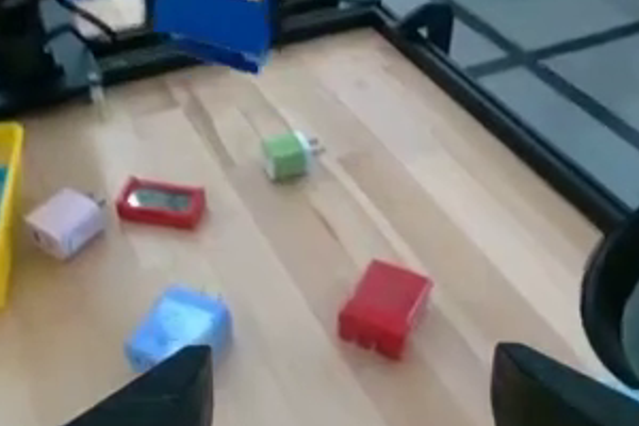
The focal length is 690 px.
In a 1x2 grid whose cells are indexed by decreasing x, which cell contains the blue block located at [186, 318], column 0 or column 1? column 1
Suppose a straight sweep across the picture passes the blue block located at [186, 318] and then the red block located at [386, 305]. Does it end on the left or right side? right
